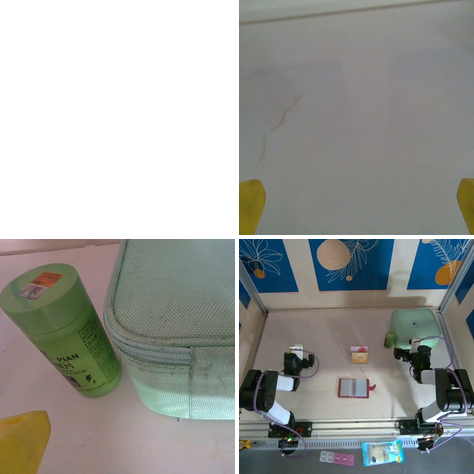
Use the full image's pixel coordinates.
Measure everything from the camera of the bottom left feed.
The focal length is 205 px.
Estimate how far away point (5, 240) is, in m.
0.444
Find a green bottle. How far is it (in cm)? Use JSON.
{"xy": [60, 328], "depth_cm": 12.3}
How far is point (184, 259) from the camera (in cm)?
14.6
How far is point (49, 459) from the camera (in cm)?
16.4
